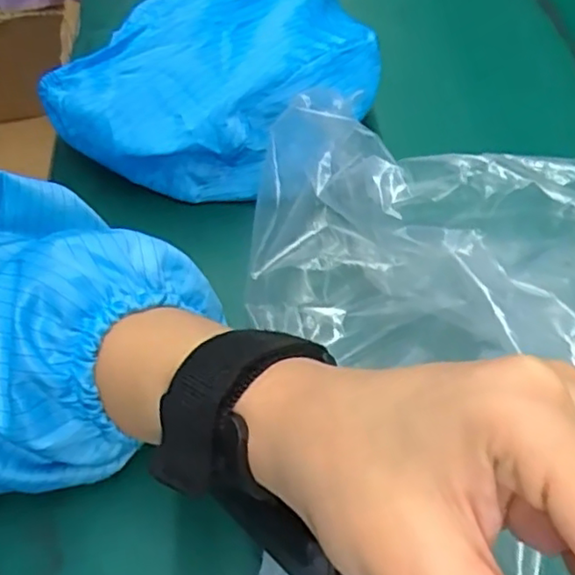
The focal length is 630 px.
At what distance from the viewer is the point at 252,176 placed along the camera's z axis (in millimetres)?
355

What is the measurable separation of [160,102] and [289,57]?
0.243 ft

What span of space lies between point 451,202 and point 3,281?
17.6 cm

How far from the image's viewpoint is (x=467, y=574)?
0.464 feet

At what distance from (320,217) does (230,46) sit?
4.91 inches

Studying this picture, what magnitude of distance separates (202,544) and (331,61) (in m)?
0.244

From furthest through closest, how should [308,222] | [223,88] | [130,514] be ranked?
[223,88], [308,222], [130,514]

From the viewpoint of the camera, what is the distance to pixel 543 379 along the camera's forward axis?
0.457 feet

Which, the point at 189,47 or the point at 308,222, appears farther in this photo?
the point at 189,47

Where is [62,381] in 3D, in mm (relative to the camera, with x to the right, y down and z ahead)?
(-79, 33, 222)

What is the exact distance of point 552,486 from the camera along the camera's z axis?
131 mm

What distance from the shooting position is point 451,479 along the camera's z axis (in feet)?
0.472

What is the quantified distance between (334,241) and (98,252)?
0.376 feet

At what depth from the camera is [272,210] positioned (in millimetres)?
298

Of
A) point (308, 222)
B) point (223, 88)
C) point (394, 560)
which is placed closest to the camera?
point (394, 560)

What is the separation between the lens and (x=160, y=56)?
346 mm

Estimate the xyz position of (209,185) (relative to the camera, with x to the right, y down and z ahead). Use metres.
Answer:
(-0.045, -0.059, 0.360)

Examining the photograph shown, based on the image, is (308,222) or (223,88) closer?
(308,222)

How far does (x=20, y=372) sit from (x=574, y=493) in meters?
0.172

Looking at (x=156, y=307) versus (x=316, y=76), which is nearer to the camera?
(x=156, y=307)

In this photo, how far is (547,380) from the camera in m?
0.139

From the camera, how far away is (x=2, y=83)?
706 mm

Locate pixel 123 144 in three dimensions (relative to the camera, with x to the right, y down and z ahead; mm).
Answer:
(-87, -76, 330)
